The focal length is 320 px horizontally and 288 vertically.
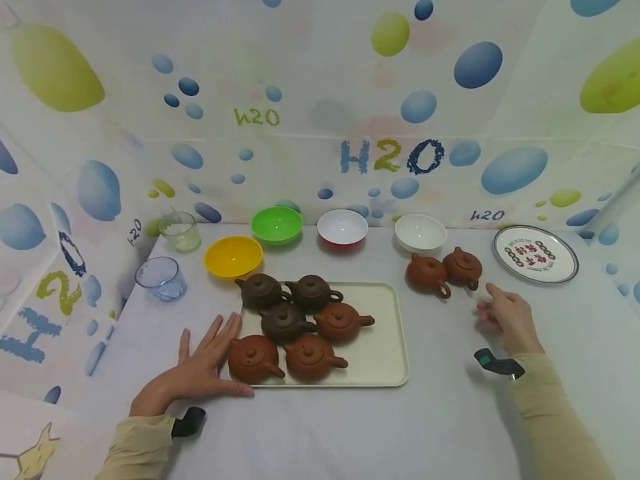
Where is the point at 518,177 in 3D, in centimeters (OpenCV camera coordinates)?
(40.8, -14.2, 63.9)

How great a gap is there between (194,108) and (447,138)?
439mm

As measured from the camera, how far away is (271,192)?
2.294 ft

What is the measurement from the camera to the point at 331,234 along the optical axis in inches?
26.39

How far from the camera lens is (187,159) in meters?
0.62

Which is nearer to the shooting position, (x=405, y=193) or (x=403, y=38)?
(x=403, y=38)

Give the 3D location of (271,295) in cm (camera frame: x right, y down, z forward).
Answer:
(-8.6, 10.9, 57.4)

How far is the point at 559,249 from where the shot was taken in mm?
702

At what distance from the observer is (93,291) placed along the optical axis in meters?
0.53

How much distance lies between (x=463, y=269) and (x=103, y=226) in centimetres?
69.6

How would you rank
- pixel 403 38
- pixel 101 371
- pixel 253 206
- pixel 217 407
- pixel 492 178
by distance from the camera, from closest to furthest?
pixel 403 38
pixel 217 407
pixel 101 371
pixel 492 178
pixel 253 206

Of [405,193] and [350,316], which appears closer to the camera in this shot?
[350,316]

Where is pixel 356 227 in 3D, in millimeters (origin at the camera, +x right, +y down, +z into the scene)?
(79, -30, 685)

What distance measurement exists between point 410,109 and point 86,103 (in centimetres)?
53.0

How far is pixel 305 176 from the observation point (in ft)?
2.16

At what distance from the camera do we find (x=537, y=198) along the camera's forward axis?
0.68 metres

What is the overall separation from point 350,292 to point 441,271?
0.18 metres

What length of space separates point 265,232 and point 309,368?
0.33 meters

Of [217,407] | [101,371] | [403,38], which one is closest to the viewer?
[403,38]

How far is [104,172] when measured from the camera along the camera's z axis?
0.62 meters

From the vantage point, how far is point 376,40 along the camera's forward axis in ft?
1.46

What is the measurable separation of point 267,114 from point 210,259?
321 millimetres
